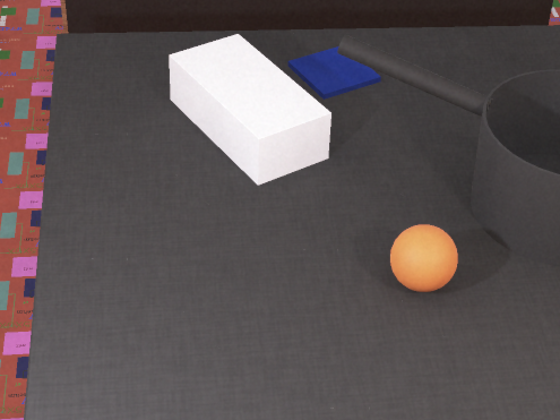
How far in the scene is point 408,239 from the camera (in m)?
1.131

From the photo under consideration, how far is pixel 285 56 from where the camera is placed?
1495 millimetres

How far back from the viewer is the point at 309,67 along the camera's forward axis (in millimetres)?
1462

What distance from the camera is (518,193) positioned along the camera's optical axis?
1.168m

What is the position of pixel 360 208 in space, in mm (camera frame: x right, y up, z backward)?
(87, 1, -1262)

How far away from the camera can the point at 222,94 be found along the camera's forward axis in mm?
1309

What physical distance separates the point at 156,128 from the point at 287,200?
19.7cm

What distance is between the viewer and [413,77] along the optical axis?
124.0cm

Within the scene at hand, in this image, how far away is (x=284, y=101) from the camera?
1.302 metres

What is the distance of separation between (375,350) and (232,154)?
32.3cm

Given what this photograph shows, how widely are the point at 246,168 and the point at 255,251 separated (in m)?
0.130

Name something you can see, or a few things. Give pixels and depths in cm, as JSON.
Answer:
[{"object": "ball", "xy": [423, 258], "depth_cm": 111.9}, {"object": "box", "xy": [249, 108], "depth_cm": 129.0}, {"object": "tile", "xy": [333, 73], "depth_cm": 145.4}]

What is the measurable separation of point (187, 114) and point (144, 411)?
1.483ft

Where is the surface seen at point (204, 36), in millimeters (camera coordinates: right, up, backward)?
(-98, 223, -1523)

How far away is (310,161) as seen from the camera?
131.4 cm
